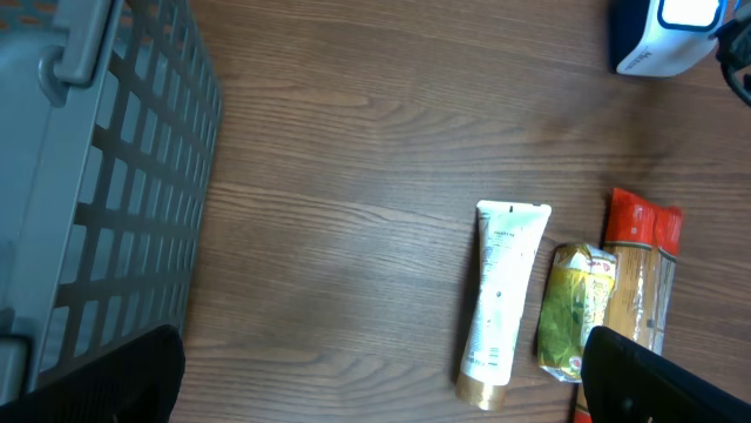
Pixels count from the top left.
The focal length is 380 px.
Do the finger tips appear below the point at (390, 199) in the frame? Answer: yes
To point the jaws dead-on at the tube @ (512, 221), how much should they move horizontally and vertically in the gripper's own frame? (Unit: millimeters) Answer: right: 140 mm, down: 111 mm
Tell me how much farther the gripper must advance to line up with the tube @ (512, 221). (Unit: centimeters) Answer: 28.2 cm
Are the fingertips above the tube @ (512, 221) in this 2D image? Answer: no
